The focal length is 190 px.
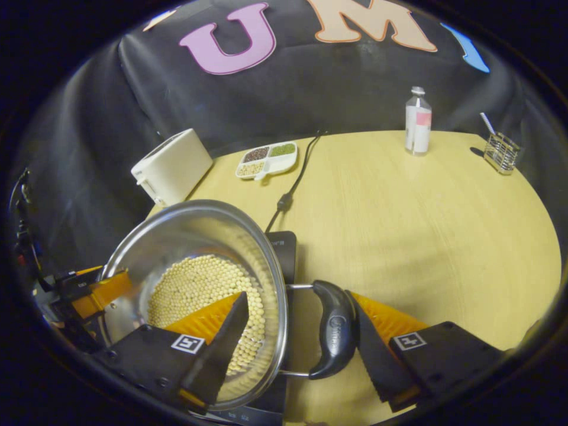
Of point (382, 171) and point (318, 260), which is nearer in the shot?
point (318, 260)

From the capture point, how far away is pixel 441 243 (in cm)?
20.4

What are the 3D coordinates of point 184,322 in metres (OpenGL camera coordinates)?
(-0.062, -0.074, -0.086)

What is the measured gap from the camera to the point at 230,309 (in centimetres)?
11.2

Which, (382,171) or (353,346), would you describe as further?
(382,171)

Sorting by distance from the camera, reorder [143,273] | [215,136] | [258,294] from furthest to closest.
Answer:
[215,136]
[143,273]
[258,294]

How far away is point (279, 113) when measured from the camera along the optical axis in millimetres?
496

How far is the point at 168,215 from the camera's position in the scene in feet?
0.682

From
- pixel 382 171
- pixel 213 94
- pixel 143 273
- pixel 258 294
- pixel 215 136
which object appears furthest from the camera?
pixel 215 136

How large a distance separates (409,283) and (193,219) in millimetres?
278

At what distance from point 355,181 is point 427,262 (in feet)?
0.704

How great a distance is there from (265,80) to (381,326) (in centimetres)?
59.9

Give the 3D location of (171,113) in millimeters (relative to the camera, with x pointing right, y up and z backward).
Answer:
(-389, 385, -485)

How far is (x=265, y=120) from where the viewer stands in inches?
20.45

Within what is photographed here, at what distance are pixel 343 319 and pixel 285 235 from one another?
0.449 ft

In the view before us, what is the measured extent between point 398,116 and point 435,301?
56.2 cm

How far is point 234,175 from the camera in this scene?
466mm

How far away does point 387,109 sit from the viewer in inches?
16.72

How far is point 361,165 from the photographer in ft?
1.232

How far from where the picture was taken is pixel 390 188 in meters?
0.308

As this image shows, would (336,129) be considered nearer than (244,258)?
No

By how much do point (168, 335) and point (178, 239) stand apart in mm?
183

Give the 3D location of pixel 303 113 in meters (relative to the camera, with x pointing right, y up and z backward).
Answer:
(0.052, 0.329, -0.488)
